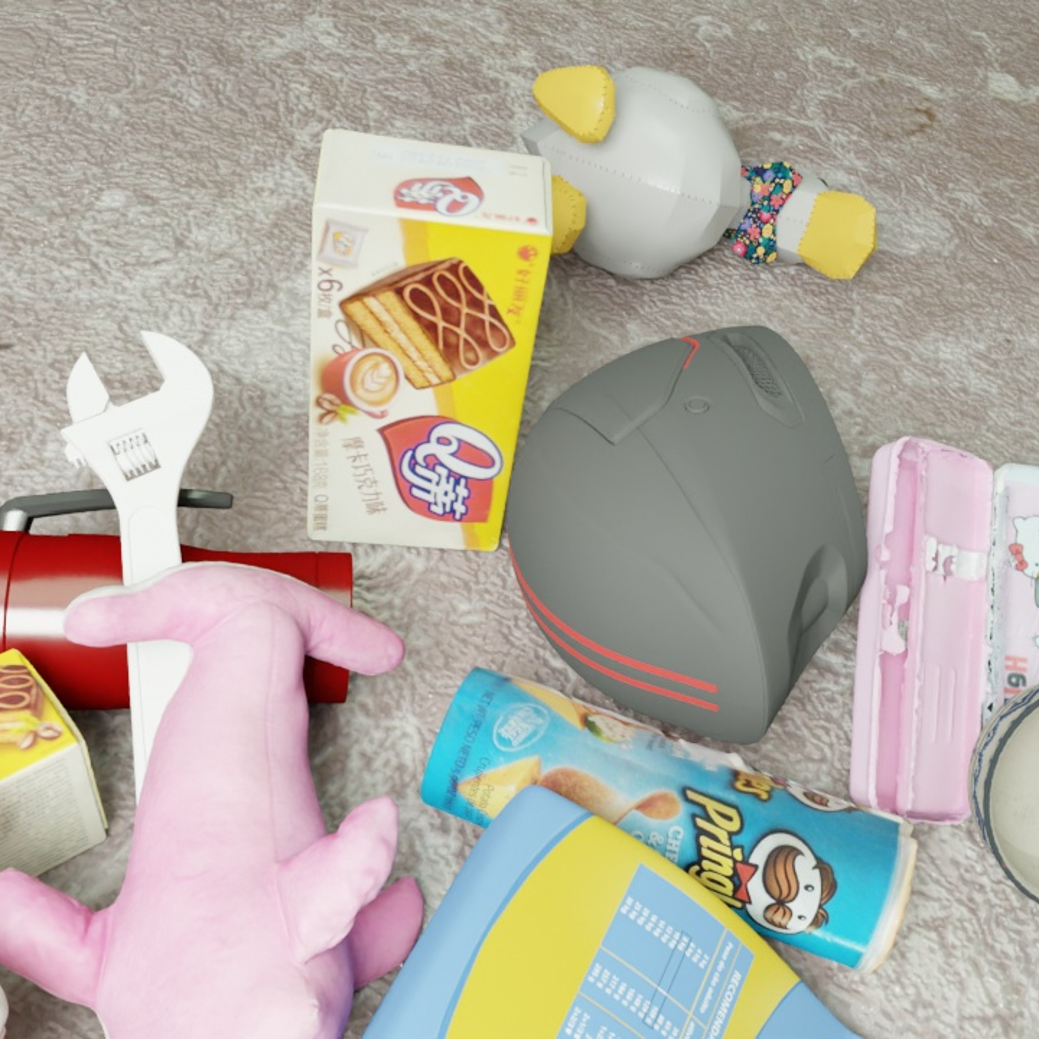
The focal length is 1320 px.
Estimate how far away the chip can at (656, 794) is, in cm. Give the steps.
Edges: (437, 729), (906, 910)
Real span parallel to the image plane: about 24.0 cm
Apparent span = sqrt((906 - 437)^2 + (910 - 729)^2) = 503 px
Distance from the camera = focal length * real span / apparent span = 1320 * 24.0 / 503 = 63.0 cm
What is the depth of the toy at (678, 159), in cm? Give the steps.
Edges: (554, 205), (875, 210)
Real span parallel to the image plane: about 22.8 cm
Apparent span = sqrt((875 - 554)^2 + (210 - 205)^2) = 321 px
Distance from the camera = focal length * real span / apparent span = 1320 * 22.8 / 321 = 93.8 cm
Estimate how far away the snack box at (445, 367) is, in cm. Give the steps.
Edges: (440, 143), (413, 548)
Real span parallel to the image plane: about 21.1 cm
Apparent span = sqrt((440 - 413)^2 + (548 - 143)^2) = 406 px
Distance from the camera = focal length * real span / apparent span = 1320 * 21.1 / 406 = 68.6 cm
